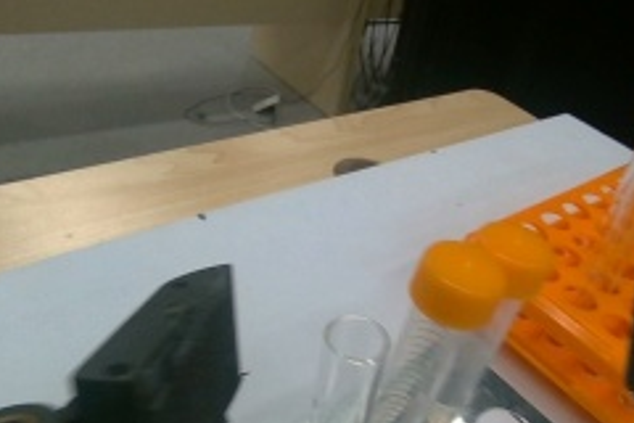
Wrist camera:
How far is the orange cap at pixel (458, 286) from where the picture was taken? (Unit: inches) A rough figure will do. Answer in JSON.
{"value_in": 5}
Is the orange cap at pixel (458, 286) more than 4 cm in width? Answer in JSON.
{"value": false}
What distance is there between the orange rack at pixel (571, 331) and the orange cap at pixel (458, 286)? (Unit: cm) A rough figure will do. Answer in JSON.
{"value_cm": 15}
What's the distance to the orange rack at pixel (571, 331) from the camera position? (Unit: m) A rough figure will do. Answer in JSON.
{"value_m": 0.26}
